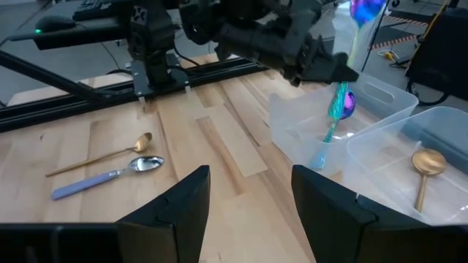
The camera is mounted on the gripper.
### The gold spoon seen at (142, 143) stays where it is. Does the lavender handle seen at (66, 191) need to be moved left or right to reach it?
right

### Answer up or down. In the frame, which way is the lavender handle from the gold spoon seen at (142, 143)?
down

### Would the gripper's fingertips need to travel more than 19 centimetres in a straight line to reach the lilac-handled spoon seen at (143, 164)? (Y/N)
Y

